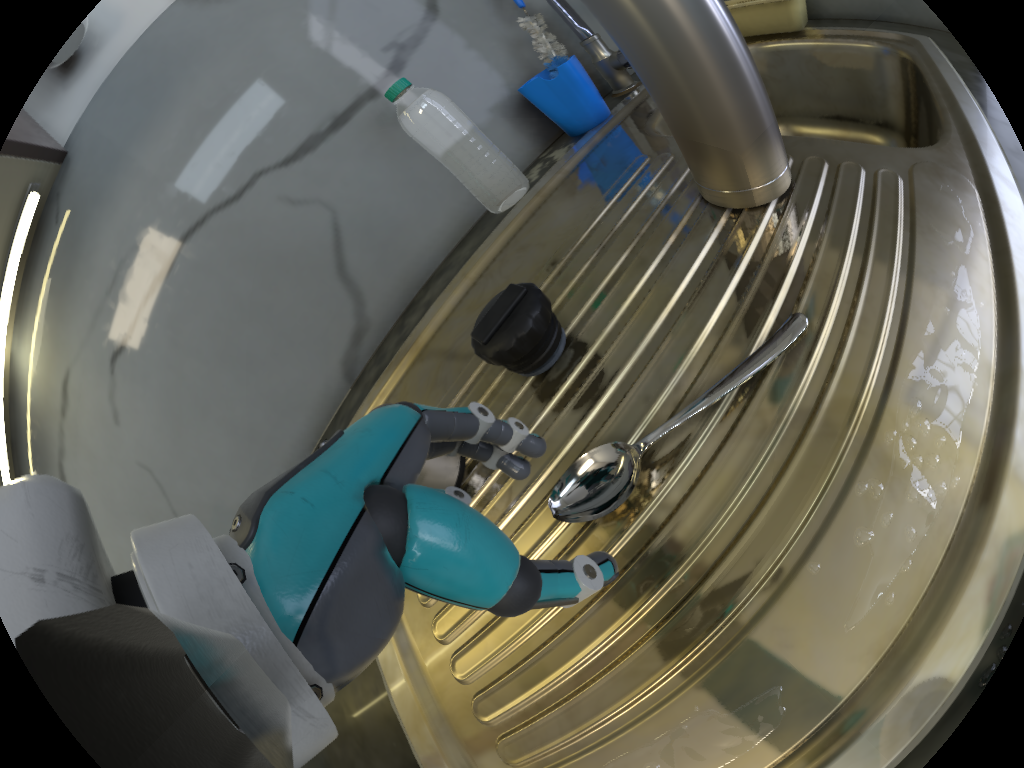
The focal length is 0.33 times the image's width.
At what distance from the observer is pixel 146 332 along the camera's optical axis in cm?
24.3

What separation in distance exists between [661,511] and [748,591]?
4.8cm

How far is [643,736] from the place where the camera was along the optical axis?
0.067 meters

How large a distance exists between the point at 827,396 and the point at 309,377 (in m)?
0.486

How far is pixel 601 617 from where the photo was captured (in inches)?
4.23

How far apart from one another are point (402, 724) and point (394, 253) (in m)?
0.456

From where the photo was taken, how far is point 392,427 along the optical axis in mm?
73

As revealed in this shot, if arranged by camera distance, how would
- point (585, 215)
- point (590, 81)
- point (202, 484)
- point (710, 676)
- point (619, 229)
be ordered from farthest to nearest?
point (202, 484) > point (590, 81) > point (585, 215) > point (619, 229) > point (710, 676)

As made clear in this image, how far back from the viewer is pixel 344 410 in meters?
0.402

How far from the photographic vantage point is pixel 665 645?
86 mm

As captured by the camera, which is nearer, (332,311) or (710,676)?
(710,676)

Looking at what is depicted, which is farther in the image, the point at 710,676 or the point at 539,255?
the point at 539,255

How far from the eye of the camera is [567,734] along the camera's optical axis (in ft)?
0.271

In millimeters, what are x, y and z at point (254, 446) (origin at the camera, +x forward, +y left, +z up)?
(377, 363, -88)

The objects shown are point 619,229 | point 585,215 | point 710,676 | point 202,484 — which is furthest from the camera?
point 202,484

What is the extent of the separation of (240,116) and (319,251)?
8.43 inches

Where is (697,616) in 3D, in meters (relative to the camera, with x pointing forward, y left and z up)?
(0.086, -0.064, -0.080)

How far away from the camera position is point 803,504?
8.0 cm

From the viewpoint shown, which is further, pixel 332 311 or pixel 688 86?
pixel 332 311

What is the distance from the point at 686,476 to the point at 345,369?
0.414 meters

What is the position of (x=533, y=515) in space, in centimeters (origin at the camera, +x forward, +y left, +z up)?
(15.4, -1.0, -6.3)

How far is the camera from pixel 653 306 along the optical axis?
0.546ft

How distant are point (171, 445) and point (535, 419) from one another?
1.694 ft
